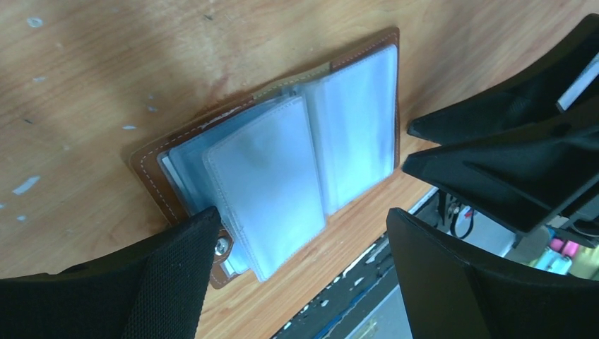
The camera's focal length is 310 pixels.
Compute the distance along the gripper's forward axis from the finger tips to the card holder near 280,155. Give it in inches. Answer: 0.7 inches.
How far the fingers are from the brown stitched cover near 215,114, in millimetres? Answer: 61 millimetres.
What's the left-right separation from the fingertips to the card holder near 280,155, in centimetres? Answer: 1.2 centimetres to the left.
